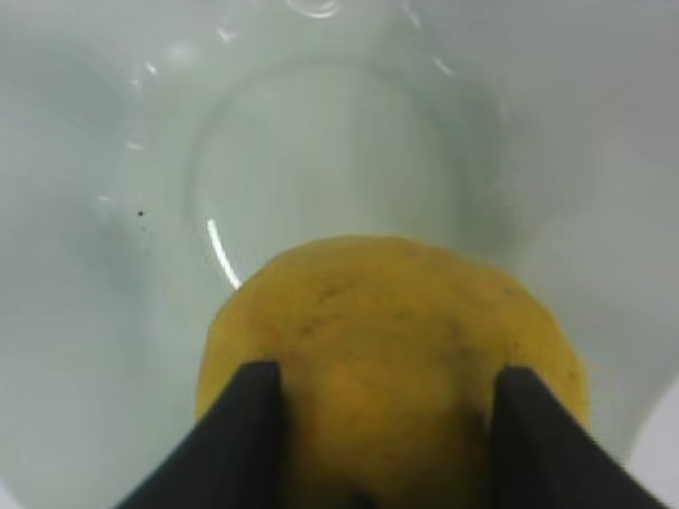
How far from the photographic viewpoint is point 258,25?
0.252 metres

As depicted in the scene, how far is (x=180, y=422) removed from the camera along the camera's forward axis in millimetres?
238

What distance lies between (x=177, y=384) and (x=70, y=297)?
4.1 centimetres

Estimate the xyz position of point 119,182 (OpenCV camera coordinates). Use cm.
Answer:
(-6.8, -2.3, 25.0)

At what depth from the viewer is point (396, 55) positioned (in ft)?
0.838

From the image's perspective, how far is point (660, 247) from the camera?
0.224 m

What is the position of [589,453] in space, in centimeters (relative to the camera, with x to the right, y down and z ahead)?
(2.9, 2.3, 9.2)

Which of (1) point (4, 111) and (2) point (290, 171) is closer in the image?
(1) point (4, 111)

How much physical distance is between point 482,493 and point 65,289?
0.521 ft

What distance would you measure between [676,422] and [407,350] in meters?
0.182

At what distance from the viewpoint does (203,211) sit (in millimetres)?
257

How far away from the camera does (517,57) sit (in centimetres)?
24.4

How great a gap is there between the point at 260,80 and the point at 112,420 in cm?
11.2

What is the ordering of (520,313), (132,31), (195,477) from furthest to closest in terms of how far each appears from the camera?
(132,31)
(520,313)
(195,477)

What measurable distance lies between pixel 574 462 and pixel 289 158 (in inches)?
7.13

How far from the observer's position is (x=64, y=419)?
0.220m

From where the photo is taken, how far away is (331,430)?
107mm

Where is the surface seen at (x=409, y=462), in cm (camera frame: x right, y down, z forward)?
(0.9, 2.7, 10.5)

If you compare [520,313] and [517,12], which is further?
[517,12]

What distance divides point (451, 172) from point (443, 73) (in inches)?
1.27

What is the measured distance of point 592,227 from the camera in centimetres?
23.8

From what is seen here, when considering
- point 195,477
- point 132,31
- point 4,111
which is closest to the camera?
point 195,477

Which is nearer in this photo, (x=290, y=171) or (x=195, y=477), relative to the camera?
(x=195, y=477)
